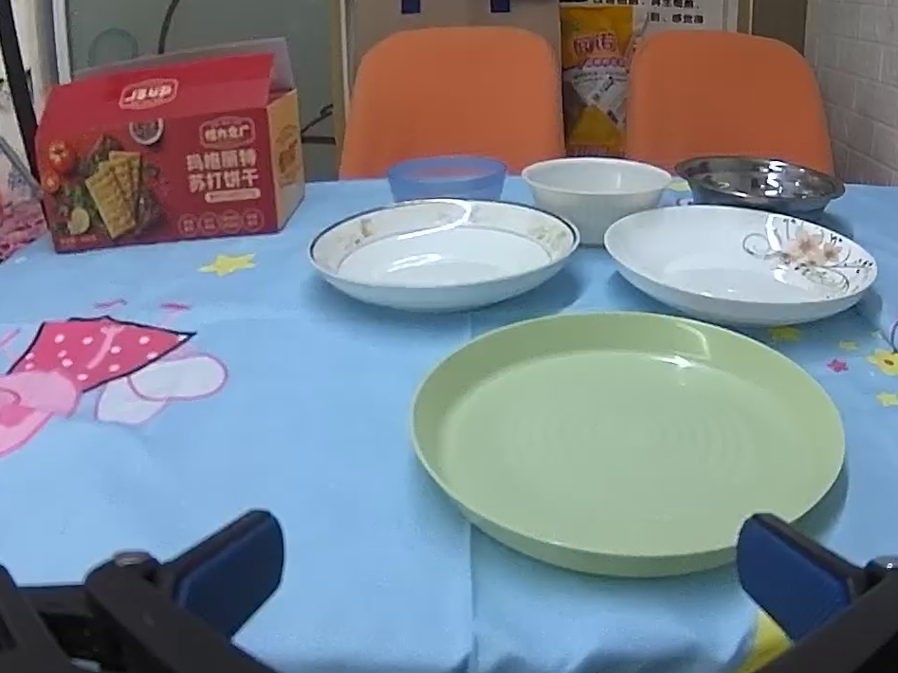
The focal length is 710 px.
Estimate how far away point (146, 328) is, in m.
0.391
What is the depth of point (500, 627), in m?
0.204
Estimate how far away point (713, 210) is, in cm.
49.8
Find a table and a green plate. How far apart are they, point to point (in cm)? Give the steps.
Table: pixel (308, 400), depth ≈ 31.9 cm
Green plate: pixel (628, 443), depth ≈ 29.0 cm
Difference in the image plane ≈ 14.5 cm
Depth difference = 31.9 − 29.0 = 2.9 cm
Distance = √(difference in the image plane² + depth difference²) = √(14.5² + 2.9²) = 14.8 cm
